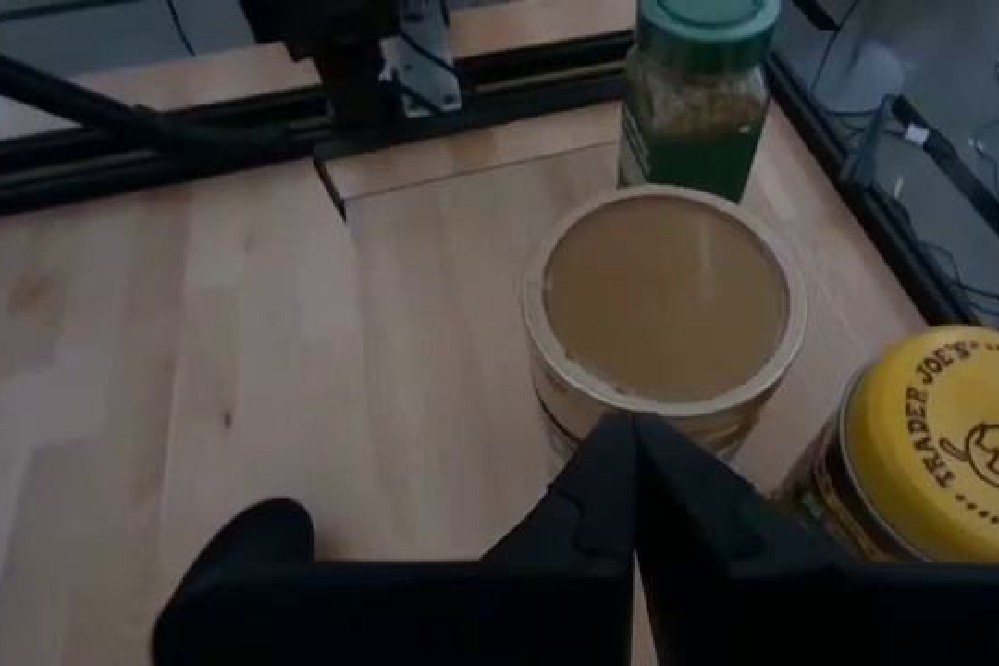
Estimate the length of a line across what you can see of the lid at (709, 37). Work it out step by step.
True span ≈ 4.1 cm
Opposite edges: (637, 37), (768, 37)
Span in pixels = 768 − 637 = 131 px
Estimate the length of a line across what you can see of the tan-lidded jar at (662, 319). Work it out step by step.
True span ≈ 5.7 cm
Opposite edges: (526, 322), (805, 316)
Span in pixels = √((805 − 526)² + (322 − 316)²) = 279 px
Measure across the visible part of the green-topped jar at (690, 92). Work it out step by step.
True span ≈ 4.6 cm
Opposite edges: (630, 85), (766, 102)
Span in pixels = √((766 − 630)² + (102 − 85)²) = 137 px
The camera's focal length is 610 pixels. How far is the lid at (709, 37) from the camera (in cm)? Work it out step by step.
Distance = focal length × true span / span in pixels = 610 × 4.1 / 131 = 19.1 cm
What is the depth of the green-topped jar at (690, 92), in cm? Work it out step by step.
Distance = focal length × true span / span in pixels = 610 × 4.6 / 137 = 20.5 cm
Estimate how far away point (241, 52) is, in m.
0.610
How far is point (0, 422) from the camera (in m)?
0.401
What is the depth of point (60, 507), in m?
0.368
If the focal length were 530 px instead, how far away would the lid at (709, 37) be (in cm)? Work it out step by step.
Distance = focal length × true span / span in pixels = 530 × 4.1 / 131 = 16.6 cm
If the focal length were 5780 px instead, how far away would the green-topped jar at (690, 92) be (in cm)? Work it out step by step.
Distance = focal length × true span / span in pixels = 5780 × 4.6 / 137 = 194.1 cm
